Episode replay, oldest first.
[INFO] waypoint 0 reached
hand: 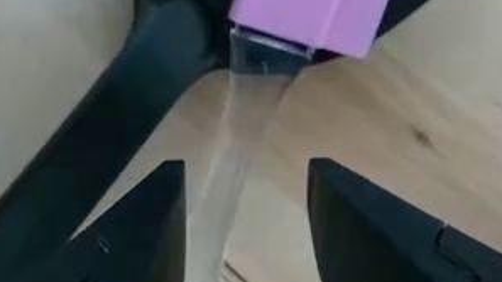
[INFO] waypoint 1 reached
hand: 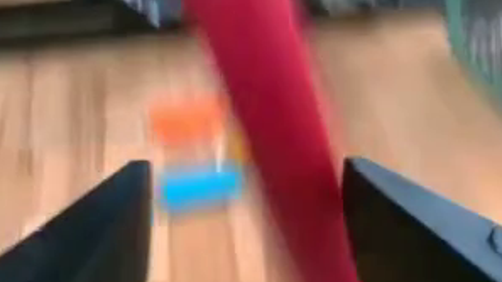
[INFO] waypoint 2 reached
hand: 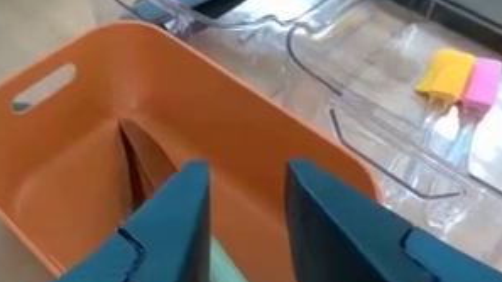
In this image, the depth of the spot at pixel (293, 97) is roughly 16.9 inches.
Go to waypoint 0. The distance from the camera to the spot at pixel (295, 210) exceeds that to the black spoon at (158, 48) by 1.3 inches.
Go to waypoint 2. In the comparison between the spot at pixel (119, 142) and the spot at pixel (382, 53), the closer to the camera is the spot at pixel (119, 142).
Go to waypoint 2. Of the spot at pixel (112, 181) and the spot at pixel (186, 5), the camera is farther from the spot at pixel (186, 5).
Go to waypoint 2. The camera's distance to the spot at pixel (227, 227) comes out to 13.6 inches.
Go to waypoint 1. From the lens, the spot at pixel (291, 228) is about 4.5 inches away.
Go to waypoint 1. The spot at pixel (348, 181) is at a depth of 4.2 inches.
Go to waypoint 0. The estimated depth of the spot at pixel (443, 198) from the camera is 5.9 inches.
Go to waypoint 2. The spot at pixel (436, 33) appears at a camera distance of 19.5 inches.
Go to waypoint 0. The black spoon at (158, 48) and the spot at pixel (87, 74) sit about 1.0 inches from each other.
